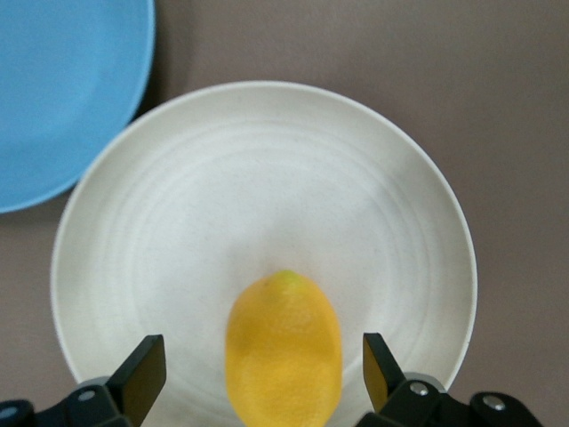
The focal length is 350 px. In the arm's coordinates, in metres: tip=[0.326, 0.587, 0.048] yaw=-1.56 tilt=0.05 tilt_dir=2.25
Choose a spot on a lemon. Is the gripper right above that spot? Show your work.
Lemon: at (284, 351)
Where the gripper would land: (264, 340)
Error right in the picture ≈ 0.010 m
Error up in the picture ≈ -0.001 m
Picture right, in the arm's axes = (cos(yaw), sin(yaw)) = (cos(-1.56), sin(-1.56)) = (0.011, -1.000)
Picture up, in the arm's axes = (-sin(yaw), cos(yaw)) = (1.000, 0.011)
Move = error right × picture right + error up × picture up = 0.010 × (0.011, -1.000) + (-0.001) × (1.000, 0.011) = (-0.001, -0.010) m
New position = tip + move = (0.326, 0.587) + (-0.001, -0.010) = (0.325, 0.577) m
Length of the move = √((-0.001)² + (-0.010)²) = 0.010 m
Lined up (within 0.02 m)? 0.010 < 0.02, so yes
